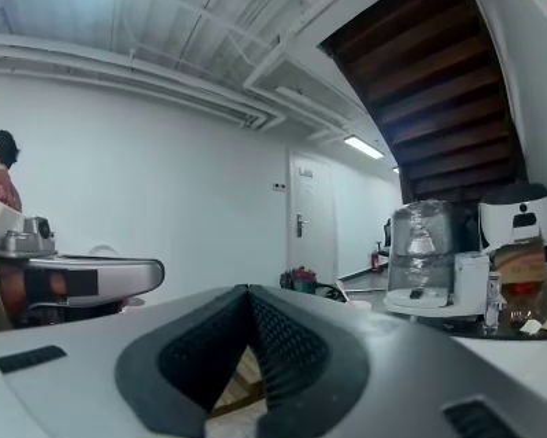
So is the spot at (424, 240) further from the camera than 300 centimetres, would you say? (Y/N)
N.

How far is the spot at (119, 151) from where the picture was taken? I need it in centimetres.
Somewhere near 160.7 centimetres.

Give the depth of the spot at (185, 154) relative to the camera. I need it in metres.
I'd estimate 2.042 metres.

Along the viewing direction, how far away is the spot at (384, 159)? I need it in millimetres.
I'd estimate 4689 millimetres.

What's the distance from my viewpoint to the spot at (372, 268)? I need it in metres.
It's roughly 4.458 metres from the lens.

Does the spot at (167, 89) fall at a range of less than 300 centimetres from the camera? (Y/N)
Y.

